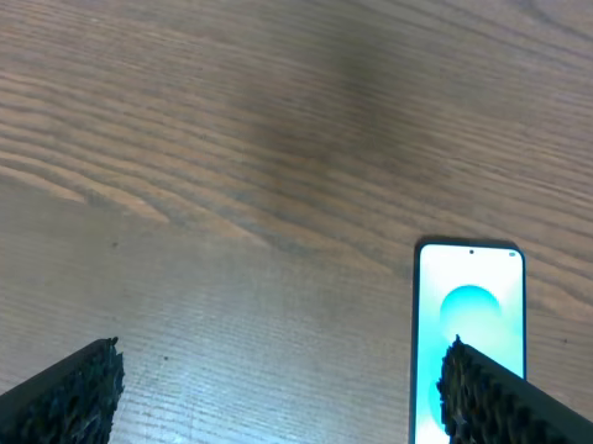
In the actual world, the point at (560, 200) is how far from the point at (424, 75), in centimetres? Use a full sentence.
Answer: The vector from the point at (560, 200) to the point at (424, 75) has a length of 13.8 centimetres.
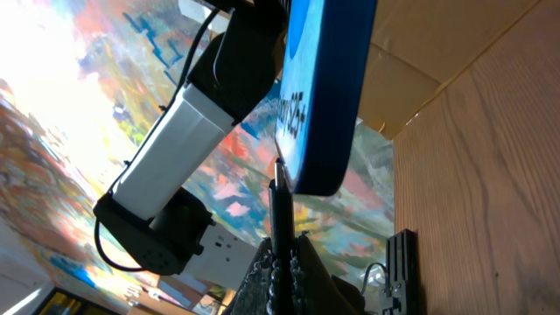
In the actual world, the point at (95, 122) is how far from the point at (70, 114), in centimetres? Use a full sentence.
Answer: The vector from the point at (95, 122) to the point at (70, 114) has a length of 14.7 centimetres.
